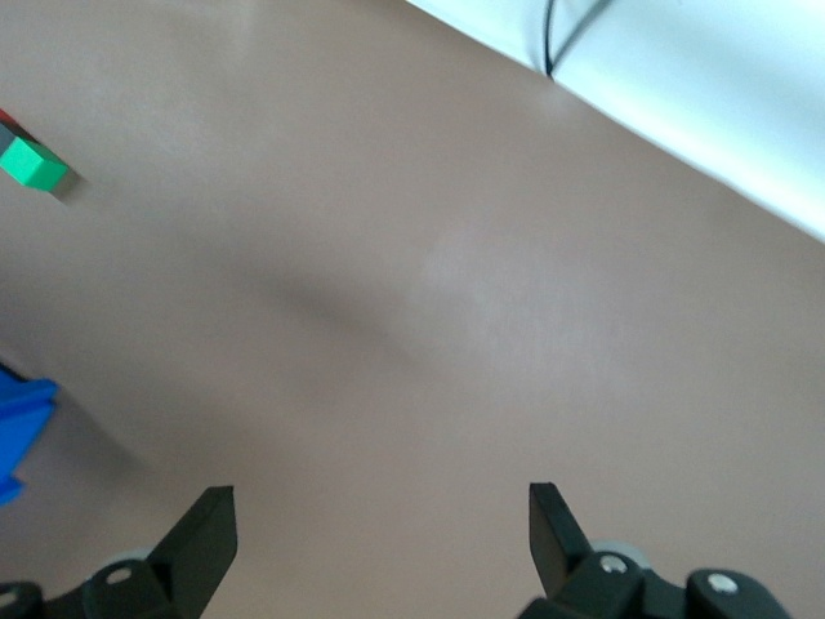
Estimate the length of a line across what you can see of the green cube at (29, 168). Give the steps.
True size ~ 4.3 cm
Opposite edges: (19, 181), (46, 148)
Apparent size = sqrt((46 - 19)**2 + (181 - 148)**2) = 43 px
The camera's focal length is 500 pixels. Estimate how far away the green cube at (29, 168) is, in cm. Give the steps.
Depth = focal length * true size / apparent size = 500 * 4.3 / 43 = 50.0 cm
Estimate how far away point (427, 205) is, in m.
0.519
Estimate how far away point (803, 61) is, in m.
0.496
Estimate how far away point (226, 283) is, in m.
0.530
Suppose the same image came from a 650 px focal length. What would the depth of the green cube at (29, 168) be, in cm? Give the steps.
Depth = focal length * true size / apparent size = 650 * 4.3 / 43 = 65.0 cm
